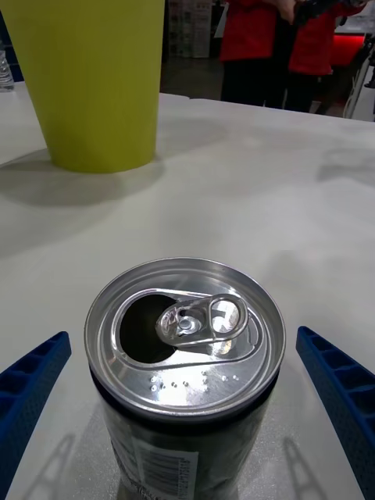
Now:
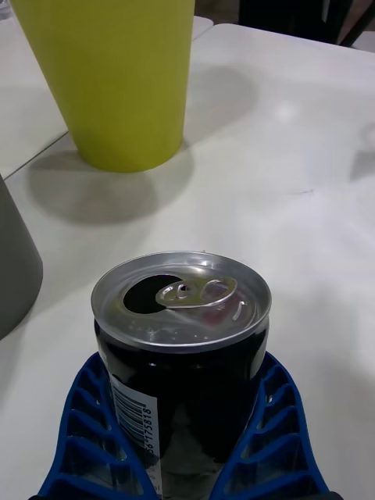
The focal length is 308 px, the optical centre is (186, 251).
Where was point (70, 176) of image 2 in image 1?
[38, 174]
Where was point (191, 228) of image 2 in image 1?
[157, 210]
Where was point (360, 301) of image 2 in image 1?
[342, 265]
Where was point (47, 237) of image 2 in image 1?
out of view
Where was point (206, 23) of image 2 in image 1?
[182, 97]
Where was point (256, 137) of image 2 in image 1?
[225, 155]
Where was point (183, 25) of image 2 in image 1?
[152, 30]
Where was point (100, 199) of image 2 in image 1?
[64, 189]
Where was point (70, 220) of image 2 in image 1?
[29, 203]
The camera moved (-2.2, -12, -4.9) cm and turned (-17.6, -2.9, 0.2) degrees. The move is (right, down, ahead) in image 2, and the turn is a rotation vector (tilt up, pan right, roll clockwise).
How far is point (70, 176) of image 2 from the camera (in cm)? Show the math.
Same point in image 1: (38, 174)
Lens distortion: small
With the camera's turn undone = (38, 174) rotated by (17.6, 2.9, -0.2) degrees = (38, 65)
Parallax in y = 65 − 176 = -111 px
Pixels from centre = 65 − 251 = -186 px
Depth = (focal length × move down − pixels from centre × move ahead) / parallax = (308 × (-12) − (-186) × (-4.9)) / (-111) = (-3696 − 911.4) / (-111) = -4607.4 / (-111) = 41.5 cm
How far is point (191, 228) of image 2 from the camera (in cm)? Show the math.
Same point in image 1: (157, 210)
Lens distortion: small
With the camera's turn undone = (157, 210) rotated by (17.6, 2.9, -0.2) degrees = (170, 107)
Parallax in y = 107 − 228 = -121 px
Pixels from centre = 107 − 251 = -144 px
Depth = (focal length × move down − pixels from centre × move ahead) / parallax = (308 × (-12) − (-144) × (-4.9)) / (-121) = (-3696 − 705.6) / (-121) = -4401.6 / (-121) = 36.4 cm
